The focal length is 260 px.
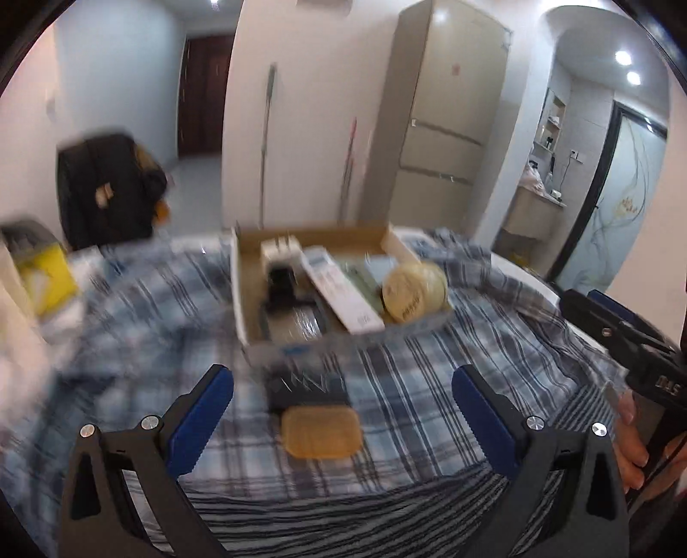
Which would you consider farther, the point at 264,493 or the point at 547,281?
the point at 547,281

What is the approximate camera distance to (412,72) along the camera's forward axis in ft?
3.077

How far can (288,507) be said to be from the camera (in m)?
0.134

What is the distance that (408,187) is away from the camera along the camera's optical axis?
1.288 metres

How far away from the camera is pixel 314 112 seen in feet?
4.292

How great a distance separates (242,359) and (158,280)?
0.499 feet

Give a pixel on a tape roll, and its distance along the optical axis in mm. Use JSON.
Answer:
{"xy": [414, 292], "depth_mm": 280}

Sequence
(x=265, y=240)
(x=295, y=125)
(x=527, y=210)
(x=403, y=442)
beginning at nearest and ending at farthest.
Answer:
(x=403, y=442) < (x=265, y=240) < (x=295, y=125) < (x=527, y=210)

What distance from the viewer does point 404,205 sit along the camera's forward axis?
1357 millimetres

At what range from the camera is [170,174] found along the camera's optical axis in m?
2.730

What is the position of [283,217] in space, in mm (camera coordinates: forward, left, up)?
(1720, 406, 490)

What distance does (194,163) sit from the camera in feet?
10.273

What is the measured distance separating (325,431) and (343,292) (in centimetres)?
16.3

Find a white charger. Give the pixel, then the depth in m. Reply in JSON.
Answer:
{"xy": [277, 249], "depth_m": 0.301}

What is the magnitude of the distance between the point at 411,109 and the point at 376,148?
43.8 cm

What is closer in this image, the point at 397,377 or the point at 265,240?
the point at 397,377

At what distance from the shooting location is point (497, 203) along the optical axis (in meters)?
1.543

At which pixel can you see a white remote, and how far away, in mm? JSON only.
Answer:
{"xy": [338, 292], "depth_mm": 307}

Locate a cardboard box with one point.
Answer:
(244, 274)

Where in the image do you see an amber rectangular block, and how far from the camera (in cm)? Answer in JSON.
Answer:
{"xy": [320, 432], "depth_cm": 18.4}

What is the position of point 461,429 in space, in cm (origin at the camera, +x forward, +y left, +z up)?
(21.5, -11.6, -13.7)

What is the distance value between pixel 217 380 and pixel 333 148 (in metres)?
1.672
